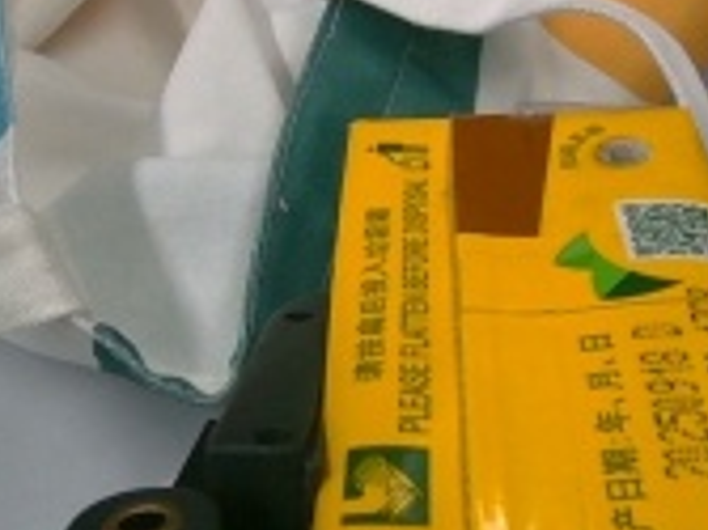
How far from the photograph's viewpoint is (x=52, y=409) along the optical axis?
24.4 centimetres

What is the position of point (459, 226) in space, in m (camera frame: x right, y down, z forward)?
(0.010, -0.004, 0.087)

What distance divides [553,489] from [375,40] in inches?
7.63

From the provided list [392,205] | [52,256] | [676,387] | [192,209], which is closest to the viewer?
[676,387]

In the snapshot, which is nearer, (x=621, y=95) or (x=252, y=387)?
(x=252, y=387)

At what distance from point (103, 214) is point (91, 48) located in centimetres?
9.9

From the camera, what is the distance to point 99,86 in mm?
294

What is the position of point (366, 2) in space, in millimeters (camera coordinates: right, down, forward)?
(4, -66, 237)

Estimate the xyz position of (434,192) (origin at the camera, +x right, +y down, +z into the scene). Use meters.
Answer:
(0.008, -0.007, 0.090)

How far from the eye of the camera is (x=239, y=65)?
26.0 cm

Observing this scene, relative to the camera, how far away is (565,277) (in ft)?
0.26

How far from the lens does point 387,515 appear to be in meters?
0.07

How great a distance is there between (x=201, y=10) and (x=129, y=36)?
39 mm

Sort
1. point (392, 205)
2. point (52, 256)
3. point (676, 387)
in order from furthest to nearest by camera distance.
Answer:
point (52, 256), point (392, 205), point (676, 387)

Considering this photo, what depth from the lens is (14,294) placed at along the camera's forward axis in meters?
0.18

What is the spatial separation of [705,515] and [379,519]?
23 mm

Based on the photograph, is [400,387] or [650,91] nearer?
[400,387]

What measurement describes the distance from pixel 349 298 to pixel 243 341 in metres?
0.12

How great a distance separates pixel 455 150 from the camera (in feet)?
0.31

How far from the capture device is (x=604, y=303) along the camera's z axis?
0.252 feet

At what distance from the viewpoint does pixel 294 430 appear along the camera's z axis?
7.1 cm

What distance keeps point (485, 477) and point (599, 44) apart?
0.20 metres
